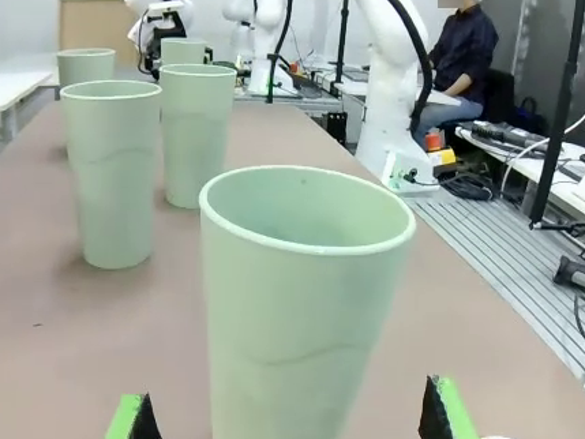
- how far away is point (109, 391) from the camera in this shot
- 0.29 meters.
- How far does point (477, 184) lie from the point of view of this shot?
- 1.22 meters.
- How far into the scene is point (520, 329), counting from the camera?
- 0.42 meters.
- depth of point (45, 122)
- 0.88 meters.
